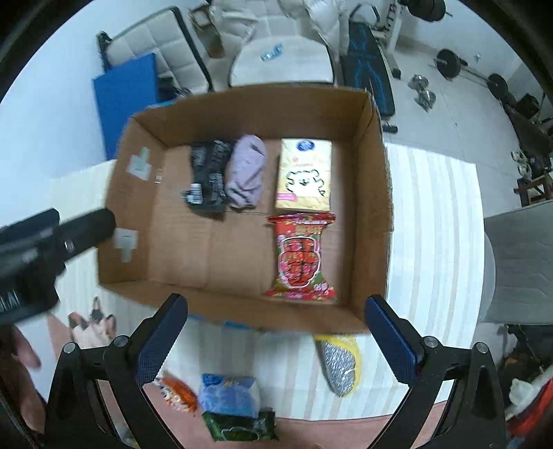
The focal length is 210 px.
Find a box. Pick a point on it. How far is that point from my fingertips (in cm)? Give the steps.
Where the fingertips would meet: pixel (277, 293), depth ≈ 12.9 cm
Box: pixel (306, 159), depth ≈ 24.4 cm
Forward = object depth - fingertip depth = 24.4 - 12.9 = 11.5 cm
Right of the fingertips ≈ 3.6 cm
Down from the fingertips ≈ -12.7 cm
Straight-line distance = √(forward² + right² + down²) = √(11.5² + 3.6² + (-12.7)²) = 17.5 cm
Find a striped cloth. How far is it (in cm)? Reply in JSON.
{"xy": [436, 259], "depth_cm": 26.8}
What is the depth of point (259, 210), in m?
0.298
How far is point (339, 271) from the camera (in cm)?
27.1
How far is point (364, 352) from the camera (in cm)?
26.8
